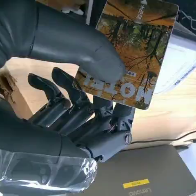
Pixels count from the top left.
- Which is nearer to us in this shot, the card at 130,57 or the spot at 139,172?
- the card at 130,57
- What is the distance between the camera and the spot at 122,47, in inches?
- 4.9 in
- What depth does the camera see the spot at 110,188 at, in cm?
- 44.2 cm
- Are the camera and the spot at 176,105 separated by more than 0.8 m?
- no
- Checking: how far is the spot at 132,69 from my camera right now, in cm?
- 12.2 cm
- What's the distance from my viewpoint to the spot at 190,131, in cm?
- 50.7 cm
